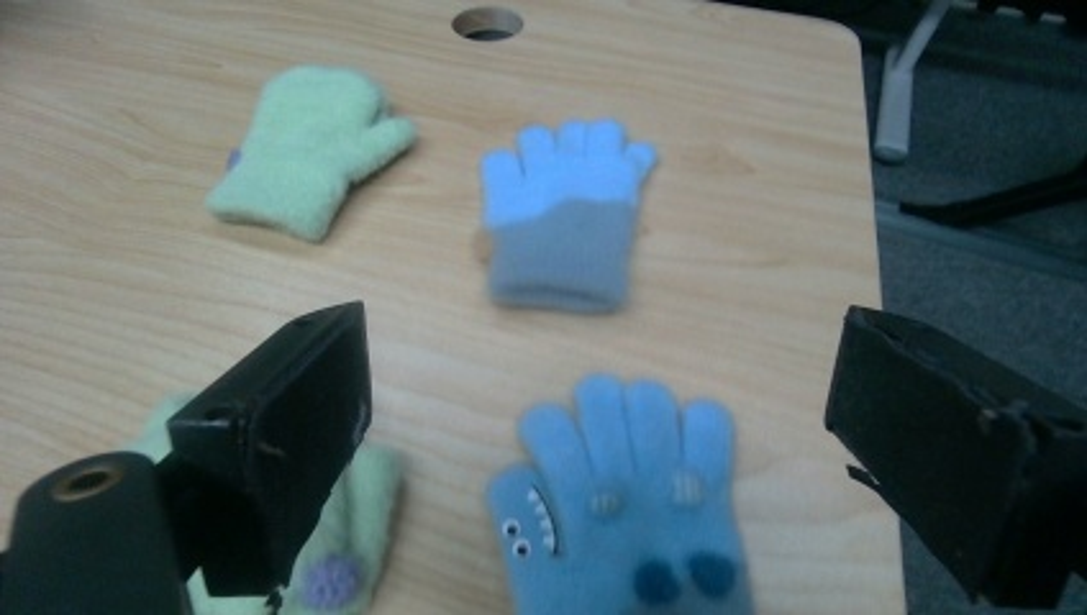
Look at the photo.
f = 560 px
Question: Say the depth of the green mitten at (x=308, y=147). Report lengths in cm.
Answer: 27.0

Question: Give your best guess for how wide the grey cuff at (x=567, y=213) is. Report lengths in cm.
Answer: 5.7

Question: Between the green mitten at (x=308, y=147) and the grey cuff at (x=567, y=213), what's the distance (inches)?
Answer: 5.2

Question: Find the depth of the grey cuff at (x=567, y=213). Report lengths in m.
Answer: 0.254

